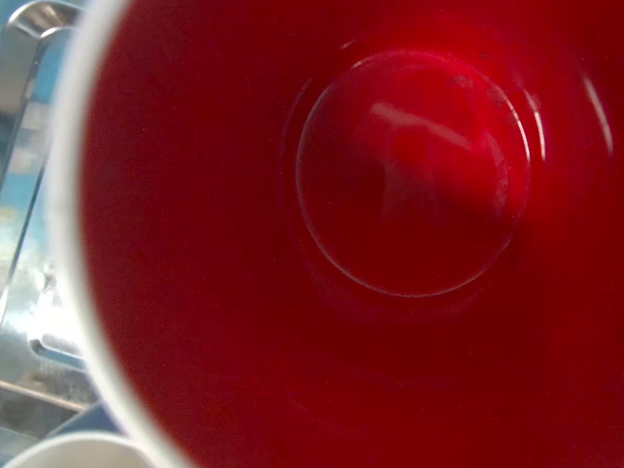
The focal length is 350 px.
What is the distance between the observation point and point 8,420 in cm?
27.0

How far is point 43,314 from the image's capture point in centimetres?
26.0

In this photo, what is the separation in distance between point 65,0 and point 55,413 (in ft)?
0.724

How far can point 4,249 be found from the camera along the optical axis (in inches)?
10.34

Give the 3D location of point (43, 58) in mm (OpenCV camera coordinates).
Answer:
(-150, -98, 248)

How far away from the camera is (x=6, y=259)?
26.3 centimetres

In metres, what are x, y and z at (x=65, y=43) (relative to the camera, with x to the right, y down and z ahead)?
(-0.138, -0.107, 0.244)

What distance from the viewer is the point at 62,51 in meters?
0.245

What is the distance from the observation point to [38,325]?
261 mm

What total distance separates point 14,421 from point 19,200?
4.68 inches

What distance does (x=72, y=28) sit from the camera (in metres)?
0.241

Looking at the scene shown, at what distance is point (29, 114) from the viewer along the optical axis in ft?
0.830

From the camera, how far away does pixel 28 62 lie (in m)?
0.250

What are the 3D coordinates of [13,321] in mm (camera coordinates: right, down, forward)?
(-162, 44, 265)
